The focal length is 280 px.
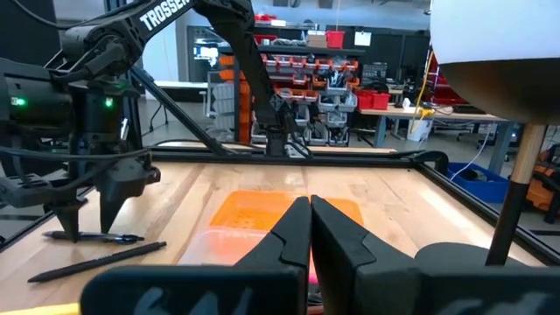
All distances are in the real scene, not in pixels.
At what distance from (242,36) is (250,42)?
0.03 metres

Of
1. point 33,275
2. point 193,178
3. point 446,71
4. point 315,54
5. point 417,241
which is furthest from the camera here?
point 315,54

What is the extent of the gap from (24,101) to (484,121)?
115.59 inches

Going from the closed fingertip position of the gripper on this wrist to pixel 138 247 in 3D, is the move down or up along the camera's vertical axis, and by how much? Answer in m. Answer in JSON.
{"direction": "down", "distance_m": 0.099}

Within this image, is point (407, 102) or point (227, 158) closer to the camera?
point (227, 158)

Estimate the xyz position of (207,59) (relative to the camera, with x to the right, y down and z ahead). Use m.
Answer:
(-1.087, -1.459, 4.172)

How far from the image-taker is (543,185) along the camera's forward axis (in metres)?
2.16

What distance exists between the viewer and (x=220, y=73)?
2665mm

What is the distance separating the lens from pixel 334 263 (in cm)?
7.2

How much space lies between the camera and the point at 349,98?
221.7 centimetres

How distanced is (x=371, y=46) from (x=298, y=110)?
2.04m

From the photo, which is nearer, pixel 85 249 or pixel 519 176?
pixel 519 176

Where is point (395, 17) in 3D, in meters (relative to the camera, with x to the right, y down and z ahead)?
(1.594, -1.976, 3.917)

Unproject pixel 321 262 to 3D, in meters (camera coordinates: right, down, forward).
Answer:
(0.012, 0.031, 0.084)

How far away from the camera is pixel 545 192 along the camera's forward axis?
2148 mm

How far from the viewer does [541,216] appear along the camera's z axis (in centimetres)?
222.5

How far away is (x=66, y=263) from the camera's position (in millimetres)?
343

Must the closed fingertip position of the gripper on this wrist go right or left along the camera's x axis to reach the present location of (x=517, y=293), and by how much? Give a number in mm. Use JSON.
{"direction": "right", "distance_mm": 19}

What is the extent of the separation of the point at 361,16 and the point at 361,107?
7.507ft

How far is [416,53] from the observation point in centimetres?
370.4

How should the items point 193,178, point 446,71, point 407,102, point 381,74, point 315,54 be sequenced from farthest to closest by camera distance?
point 381,74, point 407,102, point 315,54, point 193,178, point 446,71

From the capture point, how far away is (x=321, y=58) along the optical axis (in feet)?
7.28

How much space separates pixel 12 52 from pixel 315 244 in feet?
9.51

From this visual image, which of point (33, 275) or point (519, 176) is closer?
point (519, 176)

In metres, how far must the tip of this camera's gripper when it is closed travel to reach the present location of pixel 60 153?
0.32

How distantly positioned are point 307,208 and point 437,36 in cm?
24.5

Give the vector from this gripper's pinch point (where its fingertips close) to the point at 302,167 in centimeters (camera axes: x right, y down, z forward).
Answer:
(4.3, 0.5, 60.0)
